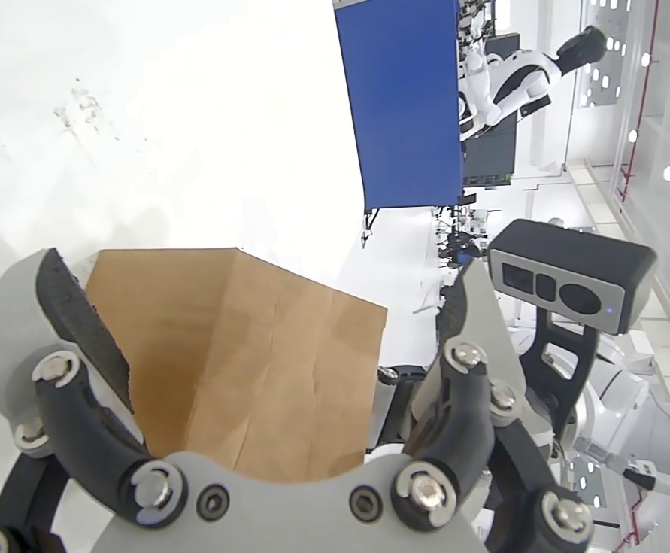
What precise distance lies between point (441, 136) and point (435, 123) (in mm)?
42

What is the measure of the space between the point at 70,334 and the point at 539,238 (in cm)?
20.4

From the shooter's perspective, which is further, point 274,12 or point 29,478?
point 274,12

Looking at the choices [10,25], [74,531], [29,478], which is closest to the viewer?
[29,478]

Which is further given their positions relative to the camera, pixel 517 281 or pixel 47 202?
pixel 517 281

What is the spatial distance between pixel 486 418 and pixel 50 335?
0.307 feet

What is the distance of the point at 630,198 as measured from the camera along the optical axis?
658.7 centimetres

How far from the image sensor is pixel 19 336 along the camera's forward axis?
0.067m

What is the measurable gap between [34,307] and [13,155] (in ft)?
0.310

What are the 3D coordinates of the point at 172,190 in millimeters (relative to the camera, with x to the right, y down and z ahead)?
(-96, -51, 201)

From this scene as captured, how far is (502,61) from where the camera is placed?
6.775 ft

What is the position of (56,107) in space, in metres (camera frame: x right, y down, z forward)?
(-0.119, -0.072, 0.133)

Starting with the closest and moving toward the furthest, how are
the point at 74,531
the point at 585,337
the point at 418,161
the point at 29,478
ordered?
the point at 29,478 → the point at 74,531 → the point at 585,337 → the point at 418,161

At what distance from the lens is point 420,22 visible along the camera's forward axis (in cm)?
85.1

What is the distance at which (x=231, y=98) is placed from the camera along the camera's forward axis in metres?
0.249

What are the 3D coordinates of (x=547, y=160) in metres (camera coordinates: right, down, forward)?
(3.716, -2.035, 6.547)

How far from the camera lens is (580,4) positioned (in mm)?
5305

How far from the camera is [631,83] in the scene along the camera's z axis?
227.84 inches

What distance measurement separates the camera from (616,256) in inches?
6.68

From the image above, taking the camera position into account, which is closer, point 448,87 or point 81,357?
point 81,357

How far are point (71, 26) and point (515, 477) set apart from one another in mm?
224

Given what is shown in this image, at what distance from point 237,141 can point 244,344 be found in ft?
0.616

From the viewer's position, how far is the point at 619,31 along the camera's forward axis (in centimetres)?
545.1
